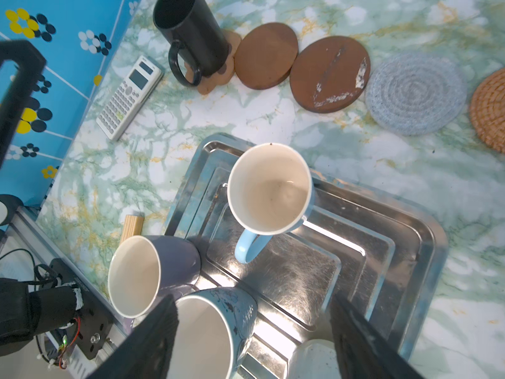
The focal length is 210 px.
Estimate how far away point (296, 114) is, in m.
0.319
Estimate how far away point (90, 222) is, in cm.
42.7
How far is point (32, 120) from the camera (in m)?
0.491
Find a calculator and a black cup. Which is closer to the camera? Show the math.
Calculator: at (119, 112), depth ~ 43.9 cm
Black cup: at (180, 27), depth ~ 29.4 cm
Depths: 29.4 < 43.9
Closer: black cup
